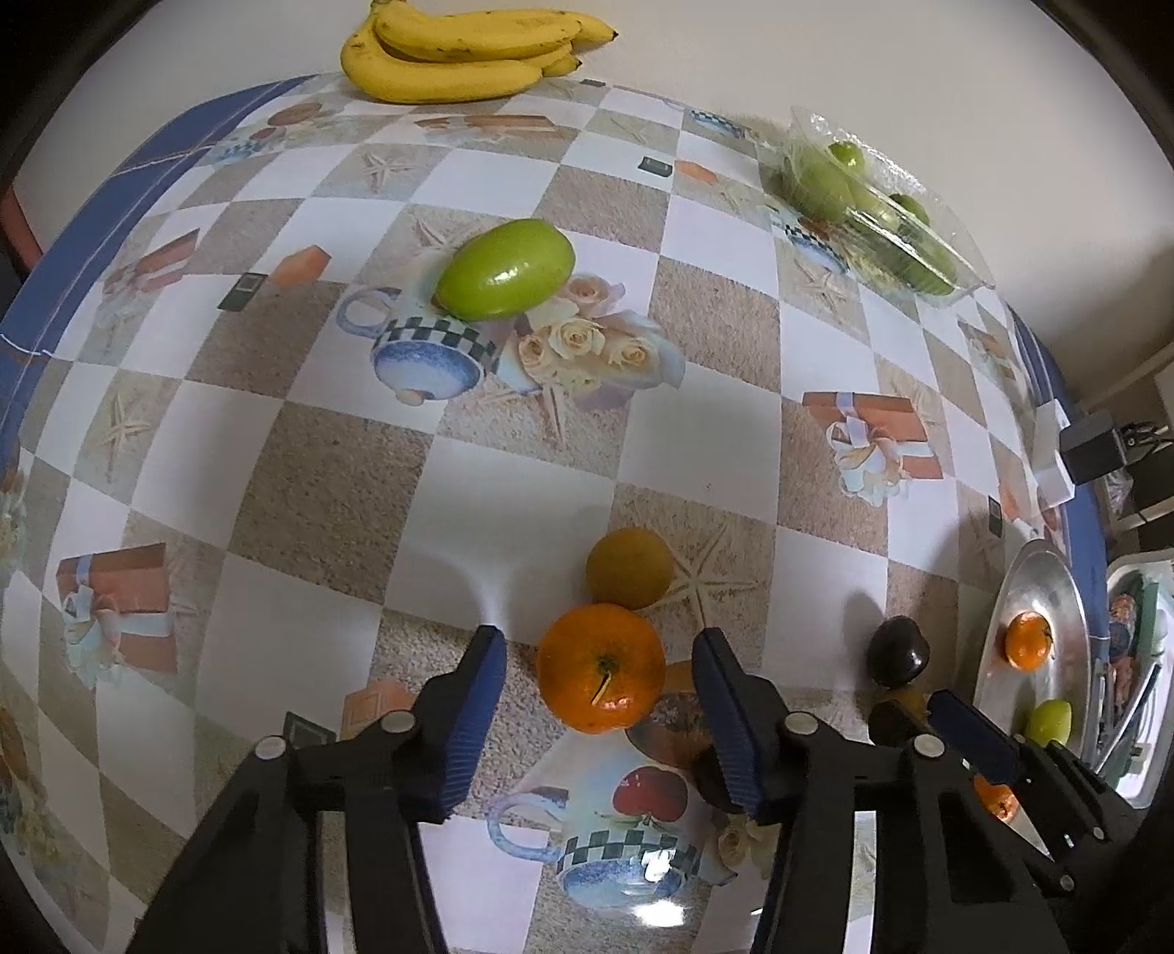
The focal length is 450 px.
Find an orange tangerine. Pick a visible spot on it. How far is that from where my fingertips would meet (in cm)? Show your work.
Where the fingertips would meet: at (593, 633), depth: about 13.1 cm
Orange tangerine: at (600, 676), depth: about 11.2 cm
Forward = object depth - fingertip depth = 11.2 - 13.1 = -1.9 cm
Right of the fingertips: about 0.2 cm
Down from the fingertips: about 0.7 cm
Straight-line distance = sqrt(forward^2 + right^2 + down^2) = sqrt((-1.9)^2 + 0.2^2 + 0.7^2) = 2.0 cm
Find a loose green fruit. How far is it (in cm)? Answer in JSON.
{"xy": [507, 268], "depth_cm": 14.1}
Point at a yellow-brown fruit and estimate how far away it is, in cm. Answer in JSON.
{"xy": [629, 569], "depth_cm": 13.1}
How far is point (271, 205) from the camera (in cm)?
16.1
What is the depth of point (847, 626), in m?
0.164
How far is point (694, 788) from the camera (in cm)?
13.4
